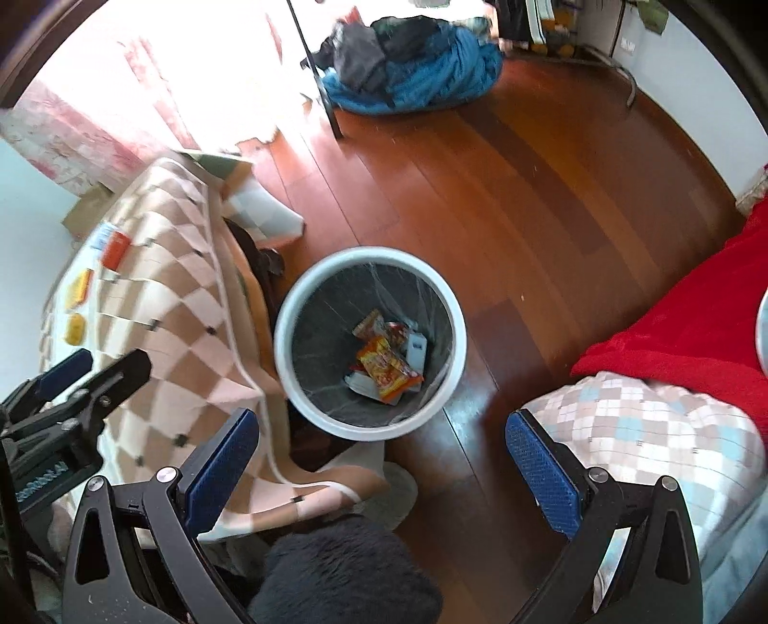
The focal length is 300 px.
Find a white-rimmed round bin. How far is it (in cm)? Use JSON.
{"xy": [316, 345], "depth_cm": 46.6}
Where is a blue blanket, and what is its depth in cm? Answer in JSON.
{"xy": [441, 77], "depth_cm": 62.7}
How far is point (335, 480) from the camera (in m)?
0.29
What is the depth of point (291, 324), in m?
0.40
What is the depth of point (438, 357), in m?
0.49
